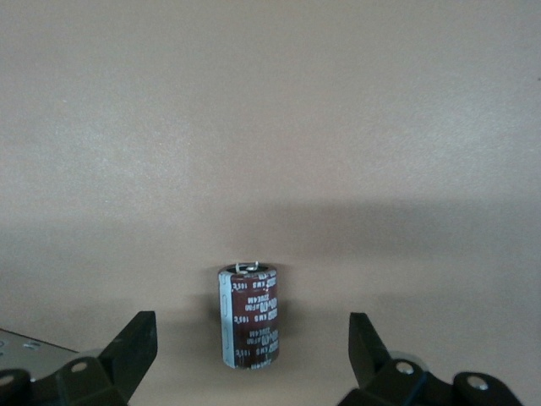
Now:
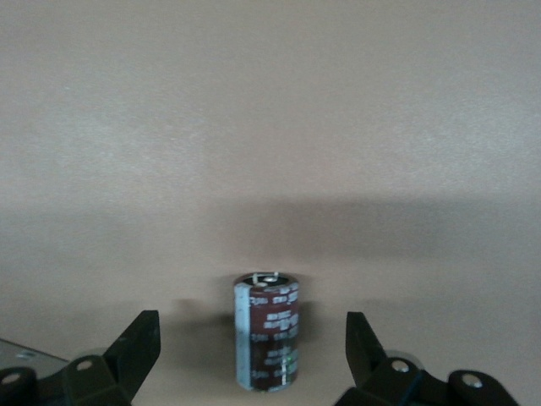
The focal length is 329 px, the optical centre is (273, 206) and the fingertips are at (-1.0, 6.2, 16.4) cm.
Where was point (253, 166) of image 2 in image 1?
[234, 166]
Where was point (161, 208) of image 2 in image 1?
[151, 207]
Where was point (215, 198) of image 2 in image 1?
[201, 196]
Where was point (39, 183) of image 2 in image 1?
[40, 188]
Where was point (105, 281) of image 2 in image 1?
[102, 275]
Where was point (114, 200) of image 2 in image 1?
[109, 200]
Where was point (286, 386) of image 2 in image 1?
[269, 363]
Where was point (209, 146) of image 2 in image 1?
[194, 150]
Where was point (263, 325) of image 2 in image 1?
[245, 308]
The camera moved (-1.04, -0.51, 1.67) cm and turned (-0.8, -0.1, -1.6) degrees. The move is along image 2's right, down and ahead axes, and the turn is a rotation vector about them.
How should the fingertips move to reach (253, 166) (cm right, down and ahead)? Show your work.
Match in image 1: (234, 166)
Lens distortion: small
With the camera's turn undone = (234, 166) rotated by (0.8, 0.1, 1.6) degrees = (236, 160)
Parallax in x = 236 - 253 = -17 px
Pixels from centre = 236 - 273 = -37 px
Depth = (focal length × move right - pixels from centre × move ahead) / parallax = (329 × (-1.04) - (-37) × 1.67) / (-17) = (-342.16 - (-61.79)) / (-17) = -280.37 / (-17) = 16.5 cm
Right of the camera = (x - centre x) × depth / focal length = (253 - 273) × 16.5 / 329 = -1.0 cm
Down from the camera = (y - centre y) × depth / focal length = (166 - 206) × 16.5 / 329 = -2.0 cm
Offset = (right, down, depth) - fingertips = (-1.0, -2.0, 16.5) - (-1.0, 6.2, 16.4) = (0.0, -8.2, 0.1) cm
Would closing now pinch that exact spot? no
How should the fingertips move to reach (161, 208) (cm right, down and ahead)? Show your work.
Match in image 1: (151, 207)
Lens distortion: small
With the camera's turn undone = (151, 207) rotated by (0.8, 0.1, 1.6) degrees = (152, 199)
Parallax in x = 152 - 161 = -9 px, too small to triangulate
Depth ≈ 16.5 cm
Right of the camera = (x - centre x) × depth / focal length = (161 - 273) × 16.5 / 329 = -5.6 cm
Down from the camera = (y - centre y) × depth / focal length = (208 - 206) × 16.5 / 329 = 0.1 cm
Offset = (right, down, depth) - fingertips = (-5.6, 0.1, 16.5) - (-1.0, 6.2, 16.4) = (-4.6, -6.1, 0.1) cm
Would closing now pinch that exact spot? no
